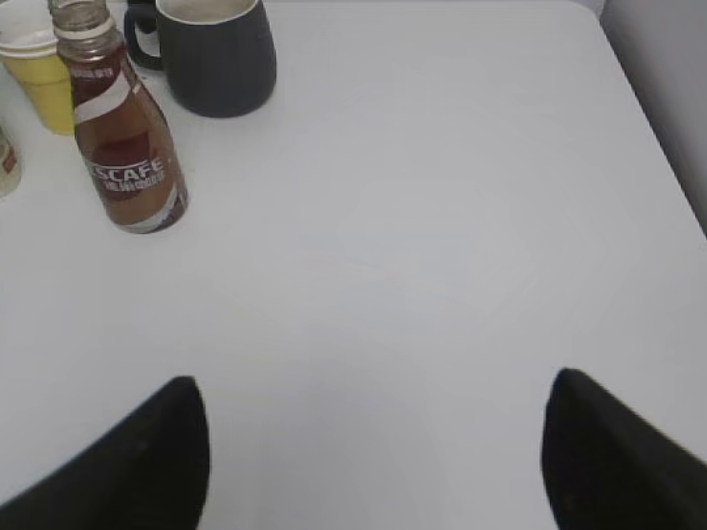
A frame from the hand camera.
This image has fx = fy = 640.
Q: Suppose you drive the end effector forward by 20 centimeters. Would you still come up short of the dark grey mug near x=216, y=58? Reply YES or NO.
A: YES
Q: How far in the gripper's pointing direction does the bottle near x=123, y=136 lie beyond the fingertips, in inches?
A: Along the gripper's pointing direction, the bottle near x=123, y=136 lies ahead of the fingertips by 11.3 inches.
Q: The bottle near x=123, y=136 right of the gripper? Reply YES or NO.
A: NO
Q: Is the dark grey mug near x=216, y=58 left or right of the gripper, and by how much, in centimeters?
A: To line the gripper up with the dark grey mug near x=216, y=58, it needs to move 11.3 centimeters left.
